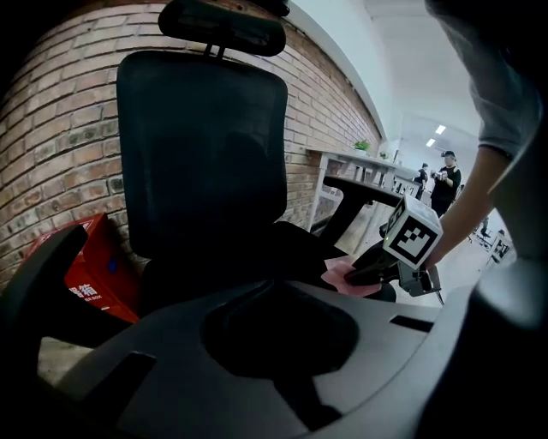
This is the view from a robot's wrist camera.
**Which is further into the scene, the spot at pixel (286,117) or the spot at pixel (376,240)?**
The spot at pixel (376,240) sits farther back.

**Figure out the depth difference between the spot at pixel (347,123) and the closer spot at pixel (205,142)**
The gap is 0.70 metres.

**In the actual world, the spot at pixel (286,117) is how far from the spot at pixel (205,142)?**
Somewhere around 0.50 metres.

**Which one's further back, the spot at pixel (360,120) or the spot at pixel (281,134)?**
It would be the spot at pixel (360,120).

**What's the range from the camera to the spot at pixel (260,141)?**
Close to 0.36 metres.

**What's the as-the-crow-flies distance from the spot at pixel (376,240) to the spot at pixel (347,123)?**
My estimate is 1.38 metres.

